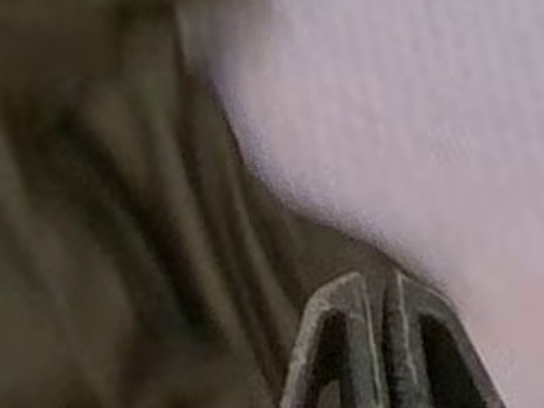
**Please determine how far apart the spot at pixel 504,313 and the spot at pixel 79,143 are. [inches] A rough figure will do. Digits only.**
6

**Find the depth of the spot at pixel 56,98. [inches] A rough figure will do. Digits only.**
11

**how far apart the spot at pixel 242,287 and the spot at pixel 88,369
[inches] A rough figure will do. Digits only.**
2

**Need depth of the spot at pixel 242,287 from the camera. [inches] A rough figure will do. Digits only.**
11

**Depth estimate for the spot at pixel 79,143, please. [inches] A rough figure will do. Digits only.**
11

**how far away is the spot at pixel 148,55 from the camera in this shot
[inches] A rough figure will do. Digits only.**
11

